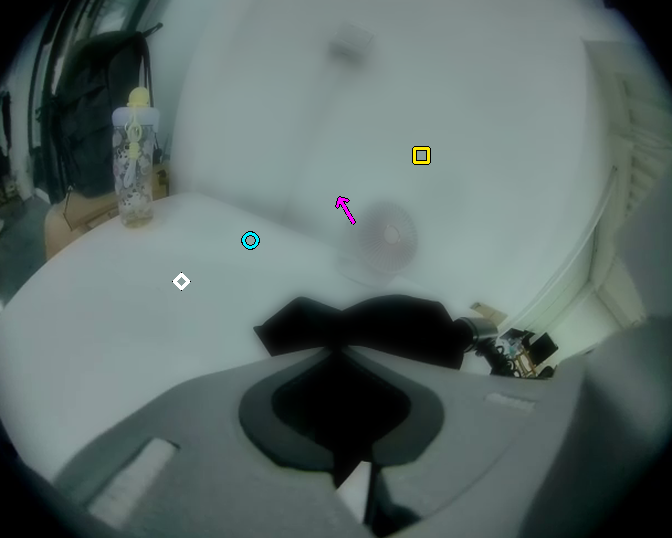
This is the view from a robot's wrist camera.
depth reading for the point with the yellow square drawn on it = 36 cm.
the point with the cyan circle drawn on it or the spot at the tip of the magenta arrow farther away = The spot at the tip of the magenta arrow.
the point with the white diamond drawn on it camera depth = 19 cm.
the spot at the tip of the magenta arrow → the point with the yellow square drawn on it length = 25 cm.
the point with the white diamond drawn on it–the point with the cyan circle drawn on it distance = 16 cm.
